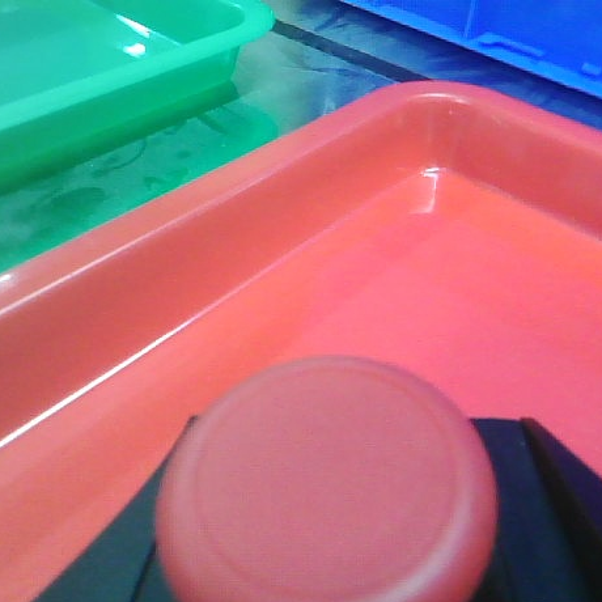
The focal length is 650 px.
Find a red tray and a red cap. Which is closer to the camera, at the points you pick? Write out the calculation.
Red tray: at (535, 300), depth ≈ 21.7 cm
Red cap: at (327, 491), depth ≈ 6.8 cm
Comparison: 6.8 < 21.7
Closer to the camera: red cap
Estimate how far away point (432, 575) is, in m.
0.06
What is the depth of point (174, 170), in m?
0.27
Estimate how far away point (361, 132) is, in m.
0.24
